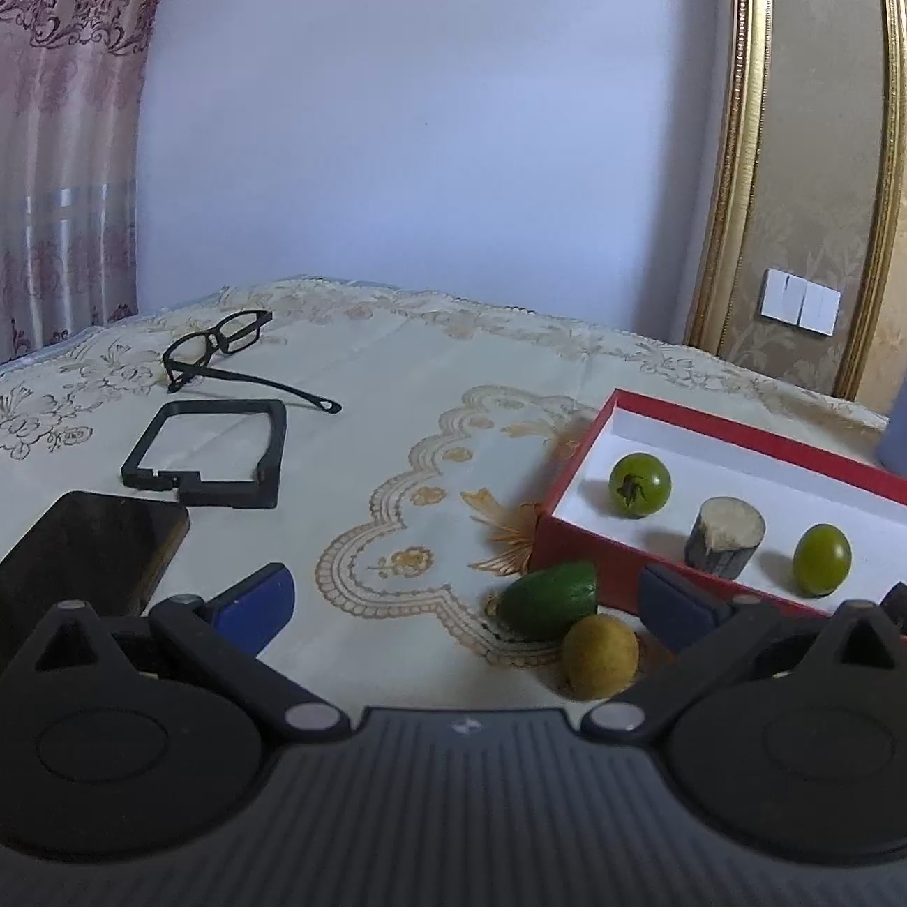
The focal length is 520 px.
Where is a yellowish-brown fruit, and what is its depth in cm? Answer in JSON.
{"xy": [598, 647], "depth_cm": 16.3}
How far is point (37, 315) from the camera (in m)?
0.800
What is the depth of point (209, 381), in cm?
37.0
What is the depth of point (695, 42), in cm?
70.2
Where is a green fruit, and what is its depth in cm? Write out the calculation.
Location: (641, 480)
Endpoints: (622, 458), (657, 510)
Span in pixels = √((657 - 622)² + (510 - 458)²) = 63 px
Actual span ≈ 3.4 cm
Depth = focal length × actual span / span in pixels = 520 × 3.4 / 63 = 28.1 cm
